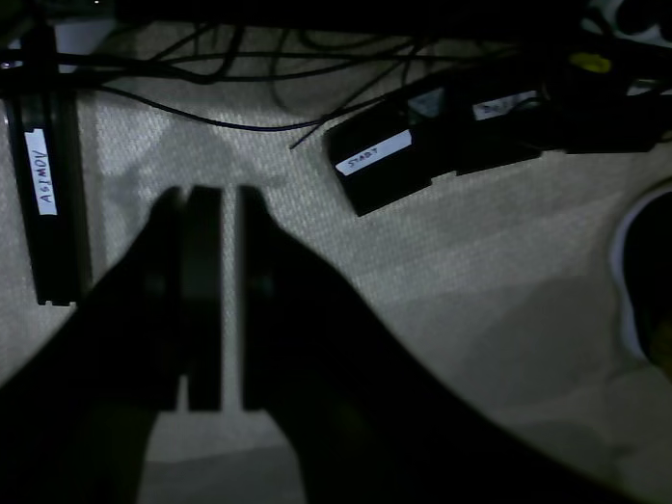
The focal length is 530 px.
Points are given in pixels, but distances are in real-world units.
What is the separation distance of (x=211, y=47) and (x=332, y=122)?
0.514 feet

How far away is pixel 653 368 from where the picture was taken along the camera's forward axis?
90.1 centimetres

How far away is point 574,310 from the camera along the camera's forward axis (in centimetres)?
80.4

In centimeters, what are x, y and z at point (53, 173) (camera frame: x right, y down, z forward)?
(-30.6, -8.5, 53.3)

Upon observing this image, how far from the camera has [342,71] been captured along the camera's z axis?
58.1cm

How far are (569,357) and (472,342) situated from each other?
161 mm

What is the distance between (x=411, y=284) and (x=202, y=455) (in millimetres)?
418

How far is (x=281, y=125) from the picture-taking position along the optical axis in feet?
1.956

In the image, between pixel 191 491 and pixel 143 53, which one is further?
pixel 191 491

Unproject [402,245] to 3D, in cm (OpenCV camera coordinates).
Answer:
(8.0, -0.9, 69.3)

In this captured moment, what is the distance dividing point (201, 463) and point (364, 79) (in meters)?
0.619

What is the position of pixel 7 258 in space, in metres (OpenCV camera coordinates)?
(-0.401, 0.008, 0.590)

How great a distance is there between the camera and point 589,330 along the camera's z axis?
0.832 meters

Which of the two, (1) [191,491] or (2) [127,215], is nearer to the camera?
(2) [127,215]

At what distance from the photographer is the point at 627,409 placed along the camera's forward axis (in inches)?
37.31

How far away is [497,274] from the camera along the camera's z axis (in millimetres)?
745

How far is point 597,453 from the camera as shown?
1005 mm

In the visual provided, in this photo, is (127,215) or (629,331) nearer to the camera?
(127,215)

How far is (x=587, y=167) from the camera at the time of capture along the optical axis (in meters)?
0.680

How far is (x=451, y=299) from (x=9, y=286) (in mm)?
582

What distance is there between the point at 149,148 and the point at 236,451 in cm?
50.0
